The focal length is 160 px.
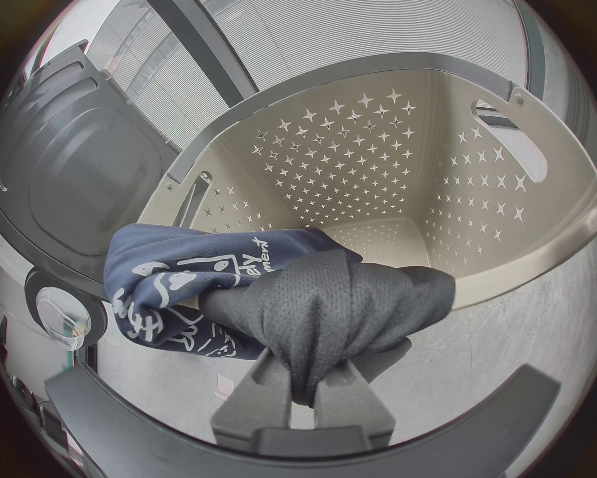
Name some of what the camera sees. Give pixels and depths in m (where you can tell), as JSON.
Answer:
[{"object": "black mesh cloth", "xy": [336, 304]}, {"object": "blue shirt", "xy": [168, 274], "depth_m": 0.072}, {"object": "basket", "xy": [528, 254]}]

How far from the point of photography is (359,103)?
0.565 ft

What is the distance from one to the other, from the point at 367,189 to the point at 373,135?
0.392ft

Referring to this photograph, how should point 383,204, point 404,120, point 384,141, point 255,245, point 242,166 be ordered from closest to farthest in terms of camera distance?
point 255,245 → point 404,120 → point 384,141 → point 242,166 → point 383,204

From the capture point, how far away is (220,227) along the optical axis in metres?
0.229

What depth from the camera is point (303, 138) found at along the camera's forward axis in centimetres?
22.8

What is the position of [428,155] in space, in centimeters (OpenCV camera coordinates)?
(20.9, -13.3, 19.9)

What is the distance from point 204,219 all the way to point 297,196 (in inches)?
7.78

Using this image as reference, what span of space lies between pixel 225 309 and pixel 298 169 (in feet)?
0.864

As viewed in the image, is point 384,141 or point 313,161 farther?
point 313,161

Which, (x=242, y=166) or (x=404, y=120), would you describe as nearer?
(x=404, y=120)

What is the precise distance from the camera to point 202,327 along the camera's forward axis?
10.2 centimetres

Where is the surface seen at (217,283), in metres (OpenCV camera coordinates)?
(-0.051, 0.028, 0.091)

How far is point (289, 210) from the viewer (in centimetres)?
37.4

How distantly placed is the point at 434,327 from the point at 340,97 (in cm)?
43.4

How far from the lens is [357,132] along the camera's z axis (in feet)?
0.688

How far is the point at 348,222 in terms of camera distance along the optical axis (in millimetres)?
412

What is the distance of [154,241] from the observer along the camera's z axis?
0.102 m
